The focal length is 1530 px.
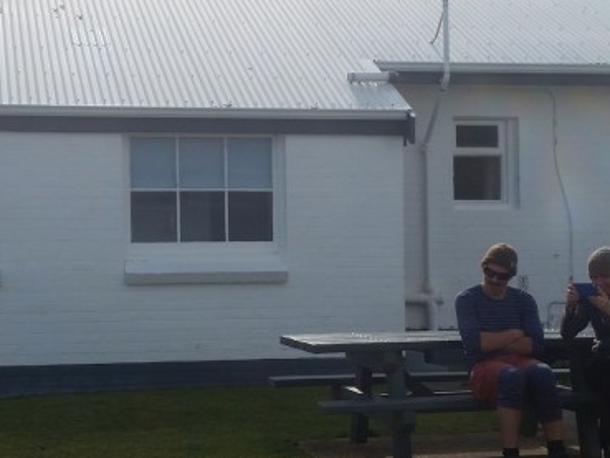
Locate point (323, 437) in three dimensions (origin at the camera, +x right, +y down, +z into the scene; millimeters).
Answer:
(136, 1558, 11395)

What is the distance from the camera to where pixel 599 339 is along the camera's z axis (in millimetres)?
9676

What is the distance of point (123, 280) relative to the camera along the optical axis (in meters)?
14.5

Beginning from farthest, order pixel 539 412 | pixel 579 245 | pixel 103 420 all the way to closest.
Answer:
pixel 579 245 > pixel 103 420 > pixel 539 412

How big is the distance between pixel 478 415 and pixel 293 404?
5.33 feet

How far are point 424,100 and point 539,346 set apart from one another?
7.56 meters

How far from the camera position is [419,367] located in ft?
47.9

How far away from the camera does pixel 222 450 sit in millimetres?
10810

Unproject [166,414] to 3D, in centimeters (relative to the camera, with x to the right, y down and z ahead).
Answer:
(-116, 154, 1271)

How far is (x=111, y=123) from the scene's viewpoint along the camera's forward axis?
14524 mm

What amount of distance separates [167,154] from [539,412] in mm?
6565

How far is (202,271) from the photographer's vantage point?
1462cm

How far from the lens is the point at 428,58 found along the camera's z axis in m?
16.3

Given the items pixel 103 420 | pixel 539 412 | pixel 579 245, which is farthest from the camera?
pixel 579 245

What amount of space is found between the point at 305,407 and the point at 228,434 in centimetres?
169

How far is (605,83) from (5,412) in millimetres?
7718

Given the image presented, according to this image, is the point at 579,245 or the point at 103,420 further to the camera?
the point at 579,245

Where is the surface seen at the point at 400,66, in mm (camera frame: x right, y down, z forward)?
(1002, -1688, 16080)

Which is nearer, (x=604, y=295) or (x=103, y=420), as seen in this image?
(x=604, y=295)

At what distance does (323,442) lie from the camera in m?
11.1

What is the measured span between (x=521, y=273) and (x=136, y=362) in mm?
4541

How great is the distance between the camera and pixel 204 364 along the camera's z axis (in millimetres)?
14678
